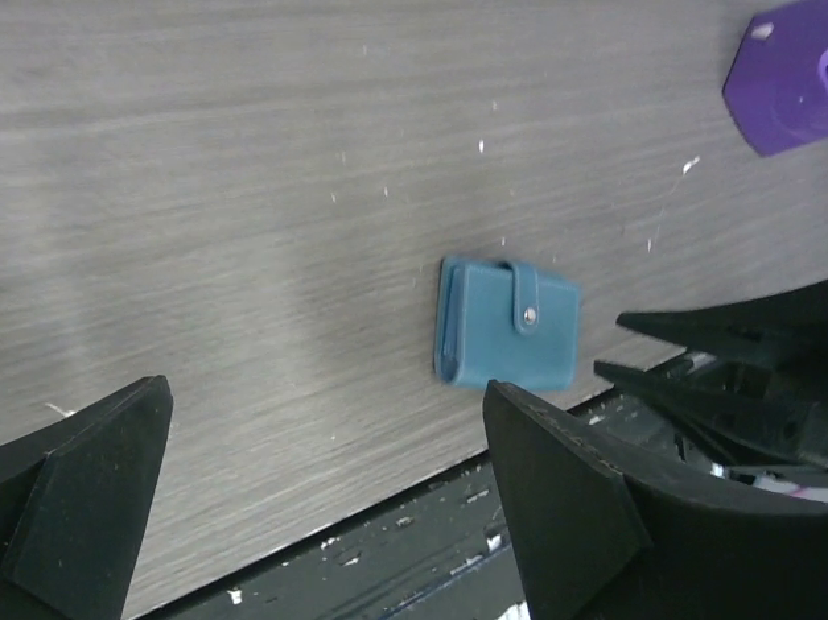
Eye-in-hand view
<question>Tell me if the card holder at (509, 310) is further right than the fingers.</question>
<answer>yes</answer>
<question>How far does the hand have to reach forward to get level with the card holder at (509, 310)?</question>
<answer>about 14.6 centimeters</answer>
